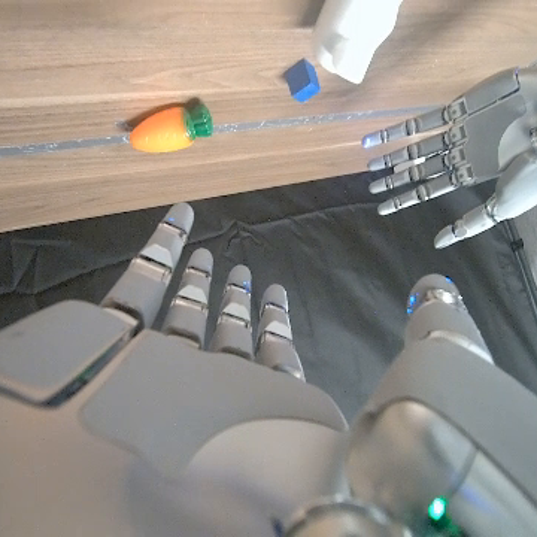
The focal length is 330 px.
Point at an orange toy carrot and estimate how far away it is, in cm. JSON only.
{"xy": [167, 132], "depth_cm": 35.0}
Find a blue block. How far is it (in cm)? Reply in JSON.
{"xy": [300, 76], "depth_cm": 36.4}
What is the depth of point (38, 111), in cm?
31.7
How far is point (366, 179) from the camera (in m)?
0.800
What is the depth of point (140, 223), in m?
0.620
